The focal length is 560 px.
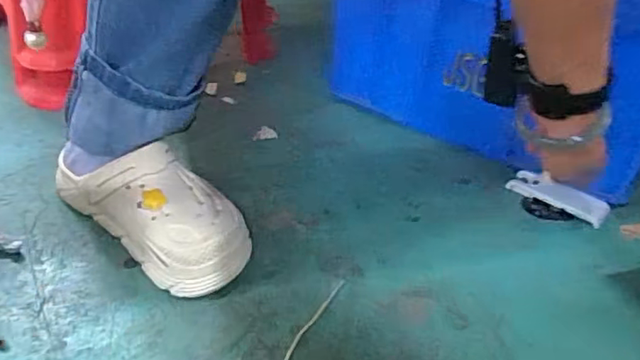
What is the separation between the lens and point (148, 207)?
48.1cm

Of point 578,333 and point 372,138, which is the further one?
point 372,138

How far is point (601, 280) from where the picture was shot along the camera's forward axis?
568mm

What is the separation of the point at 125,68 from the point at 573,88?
1.166 feet

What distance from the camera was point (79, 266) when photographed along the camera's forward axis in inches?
19.71

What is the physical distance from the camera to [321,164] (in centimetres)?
69.8

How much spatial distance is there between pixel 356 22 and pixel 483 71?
0.18 meters

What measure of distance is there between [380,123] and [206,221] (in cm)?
34.4

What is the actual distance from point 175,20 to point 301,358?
0.936ft

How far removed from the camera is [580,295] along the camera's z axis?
55.7 centimetres

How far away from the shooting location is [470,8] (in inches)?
25.07

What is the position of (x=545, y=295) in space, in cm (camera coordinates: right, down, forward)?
(21.7, 11.1, 55.6)

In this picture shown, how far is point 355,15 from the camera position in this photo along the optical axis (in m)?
0.73

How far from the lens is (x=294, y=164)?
0.69 meters

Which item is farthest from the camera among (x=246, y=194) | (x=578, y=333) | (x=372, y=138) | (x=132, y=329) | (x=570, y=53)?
(x=372, y=138)

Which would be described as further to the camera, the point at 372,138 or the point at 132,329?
the point at 372,138

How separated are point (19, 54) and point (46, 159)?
179 millimetres

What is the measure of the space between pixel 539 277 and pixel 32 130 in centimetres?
59.5

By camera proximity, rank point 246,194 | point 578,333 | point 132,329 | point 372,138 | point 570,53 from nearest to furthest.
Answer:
1. point 570,53
2. point 132,329
3. point 578,333
4. point 246,194
5. point 372,138

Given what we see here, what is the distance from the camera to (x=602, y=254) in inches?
23.19

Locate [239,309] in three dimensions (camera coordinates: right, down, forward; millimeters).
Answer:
(-69, 110, 481)

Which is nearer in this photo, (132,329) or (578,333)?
(132,329)

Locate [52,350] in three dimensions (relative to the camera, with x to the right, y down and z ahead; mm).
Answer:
(-206, 131, 431)
